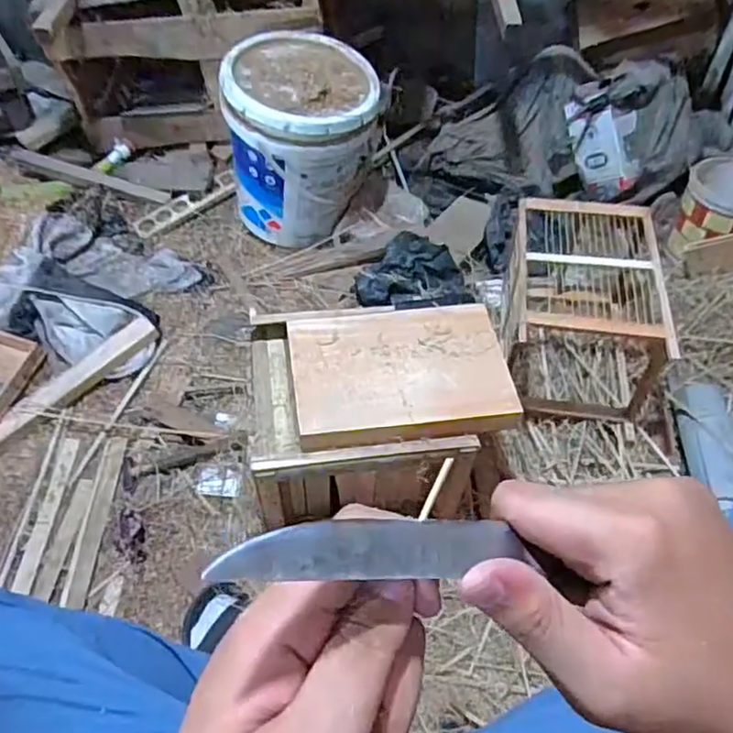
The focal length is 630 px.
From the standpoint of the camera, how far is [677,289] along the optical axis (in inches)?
48.01

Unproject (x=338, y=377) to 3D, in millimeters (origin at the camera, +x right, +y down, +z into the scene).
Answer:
(-37, 15, 825)

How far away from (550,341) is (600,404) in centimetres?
16.4

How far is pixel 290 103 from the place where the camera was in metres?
1.153

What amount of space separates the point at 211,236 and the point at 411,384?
0.799m

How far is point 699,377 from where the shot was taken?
3.713ft

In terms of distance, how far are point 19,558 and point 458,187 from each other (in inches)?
46.88

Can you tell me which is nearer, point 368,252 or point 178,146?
point 368,252

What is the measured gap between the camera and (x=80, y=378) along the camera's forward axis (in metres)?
1.144

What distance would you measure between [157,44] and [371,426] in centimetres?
112.4

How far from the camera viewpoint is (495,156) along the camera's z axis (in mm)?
1496

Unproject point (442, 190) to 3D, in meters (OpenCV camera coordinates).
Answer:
(0.186, -0.433, 1.536)

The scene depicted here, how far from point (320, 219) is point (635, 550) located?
1228 mm

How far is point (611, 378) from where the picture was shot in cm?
111.4

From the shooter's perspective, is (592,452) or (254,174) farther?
(254,174)

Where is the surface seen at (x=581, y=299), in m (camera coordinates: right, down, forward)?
(0.419, -0.131, 1.220)

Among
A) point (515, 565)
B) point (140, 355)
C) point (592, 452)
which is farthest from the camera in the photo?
point (140, 355)

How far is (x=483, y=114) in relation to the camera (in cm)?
153.0

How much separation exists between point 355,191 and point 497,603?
1.362 metres

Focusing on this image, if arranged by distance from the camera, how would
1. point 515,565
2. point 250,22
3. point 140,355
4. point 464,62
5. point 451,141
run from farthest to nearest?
point 464,62 → point 451,141 → point 250,22 → point 140,355 → point 515,565

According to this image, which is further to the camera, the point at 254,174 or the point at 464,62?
the point at 464,62

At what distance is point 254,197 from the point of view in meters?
1.323

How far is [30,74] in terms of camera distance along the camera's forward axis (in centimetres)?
165.9
